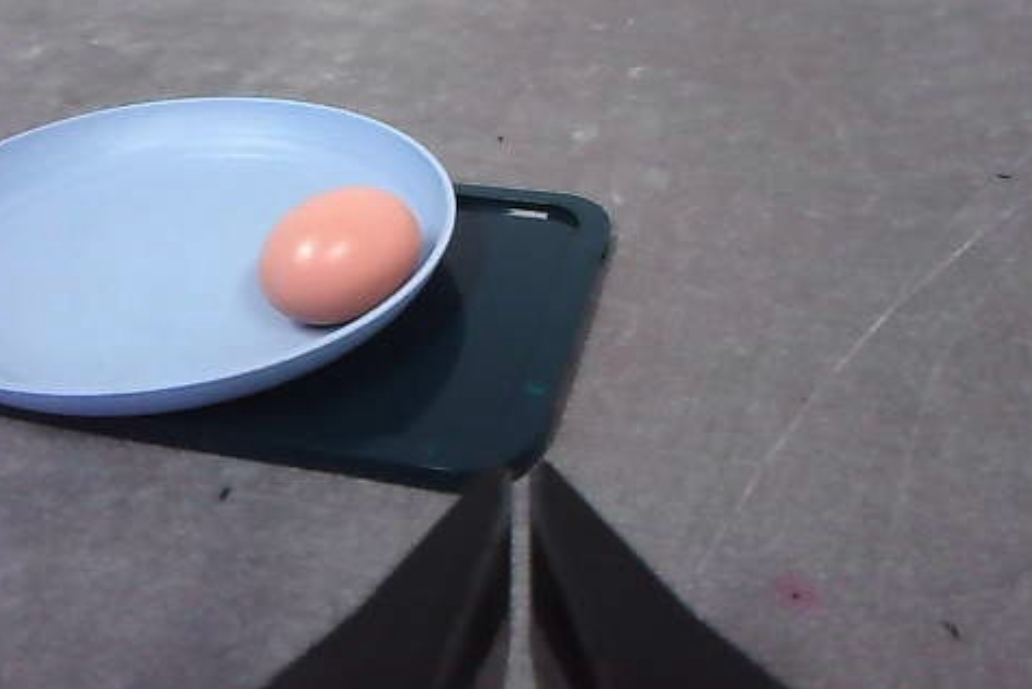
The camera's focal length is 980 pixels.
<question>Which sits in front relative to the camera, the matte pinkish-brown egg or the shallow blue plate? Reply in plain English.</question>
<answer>The closer one is the matte pinkish-brown egg.</answer>
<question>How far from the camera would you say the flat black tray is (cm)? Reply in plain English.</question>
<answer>It's 32.0 cm away.</answer>
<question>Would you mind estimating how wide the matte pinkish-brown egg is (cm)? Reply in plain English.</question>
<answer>Looks like 5.5 cm.</answer>
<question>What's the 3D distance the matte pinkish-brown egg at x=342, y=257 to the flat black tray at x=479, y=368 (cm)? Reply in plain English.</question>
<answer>My estimate is 5.7 cm.</answer>
